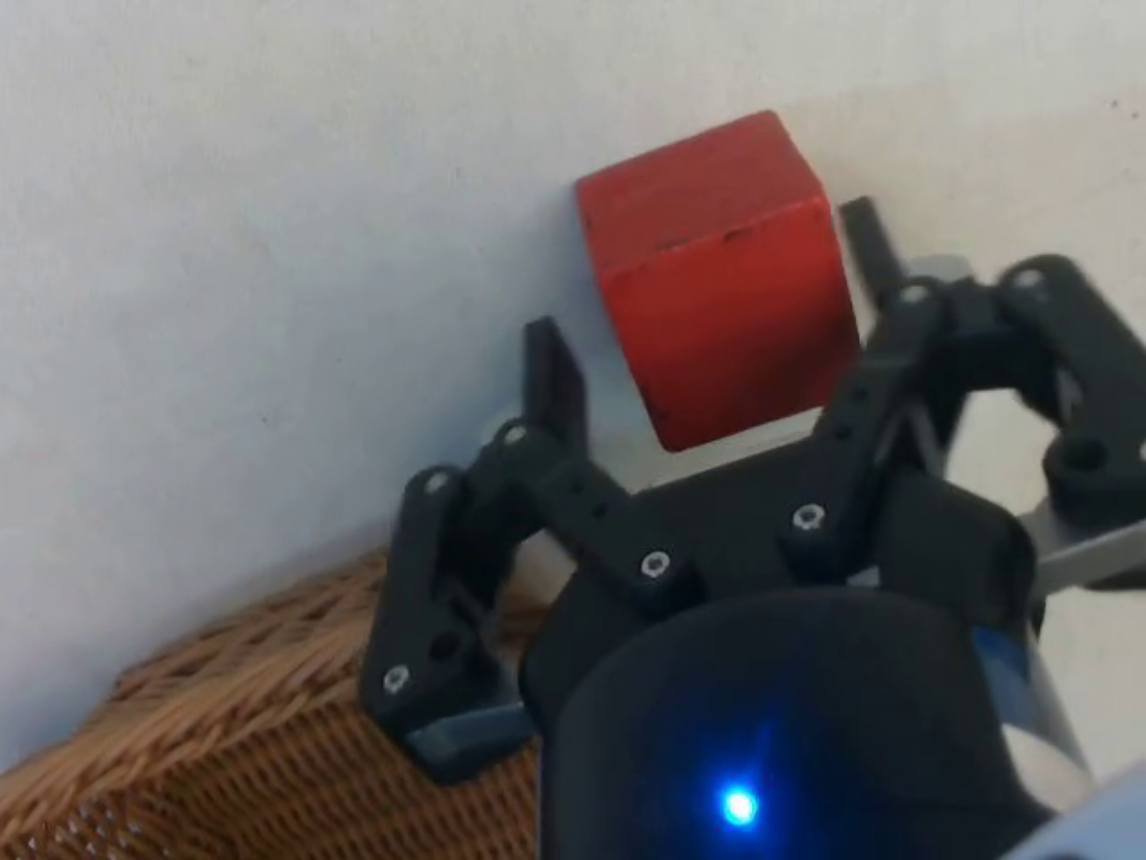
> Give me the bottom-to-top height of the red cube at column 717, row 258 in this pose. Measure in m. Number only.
0.052
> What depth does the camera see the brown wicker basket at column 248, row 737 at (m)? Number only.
0.338
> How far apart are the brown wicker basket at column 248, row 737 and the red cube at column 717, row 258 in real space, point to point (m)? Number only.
0.218
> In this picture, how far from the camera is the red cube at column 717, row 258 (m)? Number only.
0.218
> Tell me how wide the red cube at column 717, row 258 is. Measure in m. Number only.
0.047
